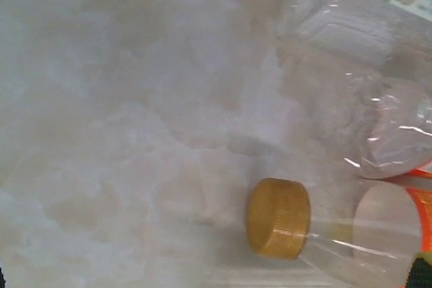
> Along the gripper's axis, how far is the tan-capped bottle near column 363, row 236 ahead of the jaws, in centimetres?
around 11.4 cm
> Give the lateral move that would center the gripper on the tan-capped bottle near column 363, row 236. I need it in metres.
right by 0.093 m
